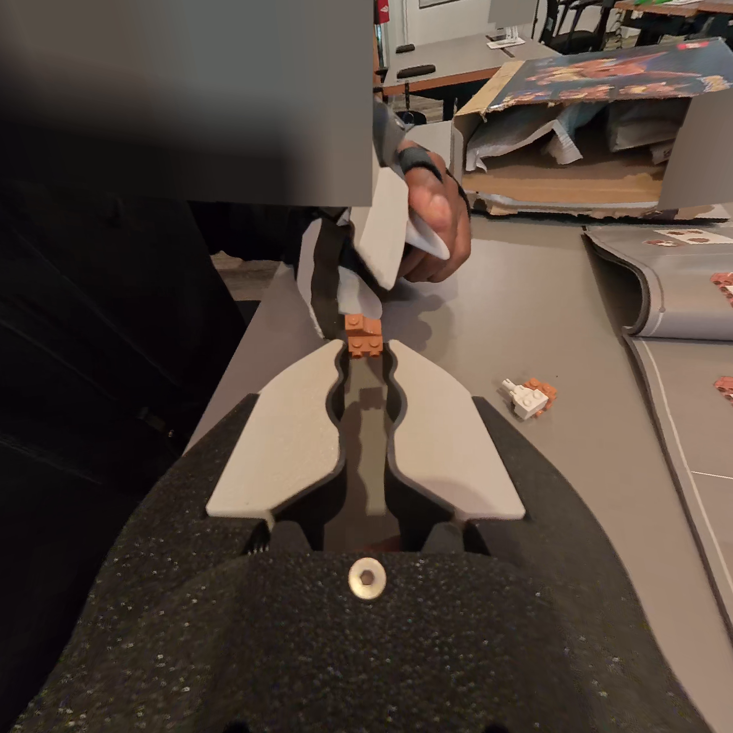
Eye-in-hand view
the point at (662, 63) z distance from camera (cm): 35.9
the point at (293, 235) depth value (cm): 24.5
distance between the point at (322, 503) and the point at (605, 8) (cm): 503.1
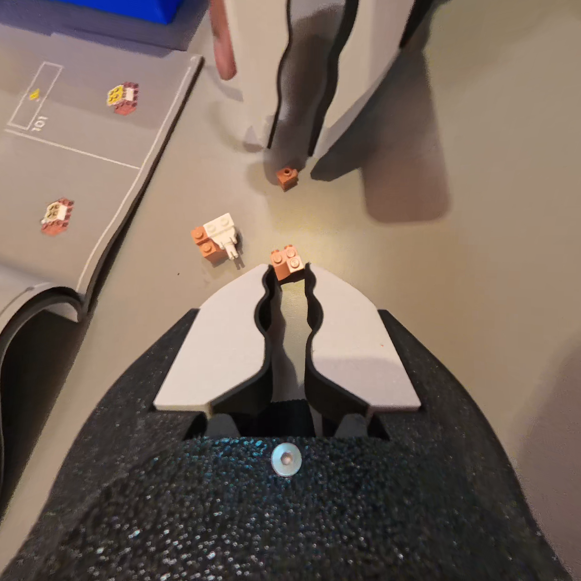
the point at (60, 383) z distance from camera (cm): 14.8
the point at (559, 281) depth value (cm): 13.2
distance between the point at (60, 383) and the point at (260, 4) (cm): 21.1
